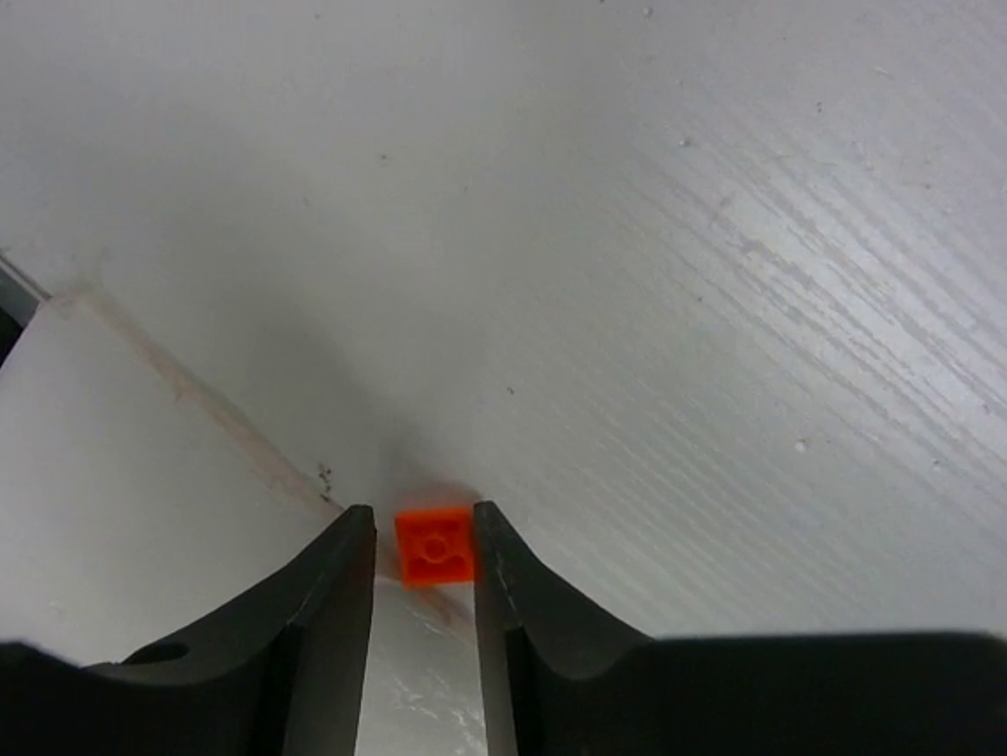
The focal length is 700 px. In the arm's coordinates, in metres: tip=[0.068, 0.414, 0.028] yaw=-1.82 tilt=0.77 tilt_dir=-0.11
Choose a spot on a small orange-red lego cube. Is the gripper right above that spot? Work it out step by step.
Small orange-red lego cube: pixel (433, 536)
Where the gripper would land: (422, 518)
Error right in the picture ≈ 0.002 m
Error up in the picture ≈ -0.004 m
Picture right, in the arm's axes = (cos(yaw), sin(yaw)) = (cos(-1.82), sin(-1.82)) = (-0.247, -0.969)
Picture up, in the arm's axes = (-sin(yaw), cos(yaw)) = (0.969, -0.247)
Move = error right × picture right + error up × picture up = 0.002 × (-0.247, -0.969) + (-0.004) × (0.969, -0.247) = (-0.004, -0.001) m
New position = tip + move = (0.068, 0.414) + (-0.004, -0.001) = (0.064, 0.413) m
Length of the move = √((-0.004)² + (-0.001)²) = 0.004 m
Lined up (within 0.02 m)? 0.004 < 0.02, so yes
